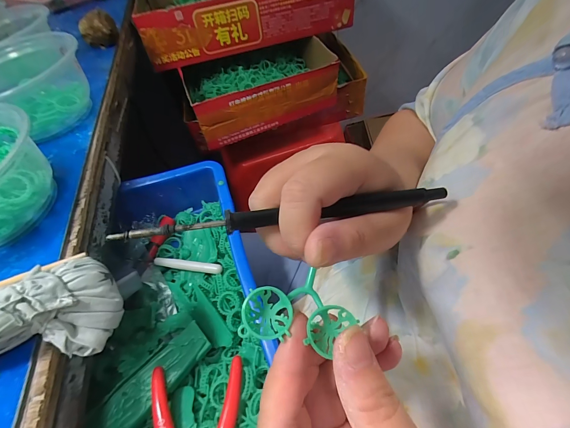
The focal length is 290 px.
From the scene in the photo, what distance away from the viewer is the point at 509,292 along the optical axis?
0.420 ft

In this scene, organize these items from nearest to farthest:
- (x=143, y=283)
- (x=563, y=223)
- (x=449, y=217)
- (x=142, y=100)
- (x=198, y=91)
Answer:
1. (x=563, y=223)
2. (x=449, y=217)
3. (x=143, y=283)
4. (x=198, y=91)
5. (x=142, y=100)

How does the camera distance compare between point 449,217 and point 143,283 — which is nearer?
point 449,217

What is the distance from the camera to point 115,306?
0.644 feet

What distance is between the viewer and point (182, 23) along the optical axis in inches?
19.61

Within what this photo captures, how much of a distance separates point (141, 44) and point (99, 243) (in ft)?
1.357

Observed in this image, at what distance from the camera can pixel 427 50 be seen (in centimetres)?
95.1

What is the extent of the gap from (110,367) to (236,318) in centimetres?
12.5

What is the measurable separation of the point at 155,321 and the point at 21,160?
189mm

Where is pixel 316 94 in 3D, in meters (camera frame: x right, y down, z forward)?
(0.059, -0.222, 0.535)

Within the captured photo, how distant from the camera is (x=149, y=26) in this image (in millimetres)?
497

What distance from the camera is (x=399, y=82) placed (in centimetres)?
101.5

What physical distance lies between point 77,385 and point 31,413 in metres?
0.037

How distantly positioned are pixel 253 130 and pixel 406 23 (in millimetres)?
633

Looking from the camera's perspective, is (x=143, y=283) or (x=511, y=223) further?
(x=143, y=283)

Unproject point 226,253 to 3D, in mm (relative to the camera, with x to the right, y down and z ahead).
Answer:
(-70, 47, 344)

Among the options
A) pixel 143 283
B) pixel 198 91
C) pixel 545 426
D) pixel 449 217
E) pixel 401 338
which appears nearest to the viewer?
pixel 545 426

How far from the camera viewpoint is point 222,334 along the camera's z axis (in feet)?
0.961

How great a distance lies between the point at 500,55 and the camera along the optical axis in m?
0.185

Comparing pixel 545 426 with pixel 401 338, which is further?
pixel 401 338

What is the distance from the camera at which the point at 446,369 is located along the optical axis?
17.5 centimetres

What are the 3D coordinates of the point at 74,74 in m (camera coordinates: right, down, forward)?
(-0.238, -0.158, 0.326)

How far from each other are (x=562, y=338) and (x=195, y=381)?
27.6cm
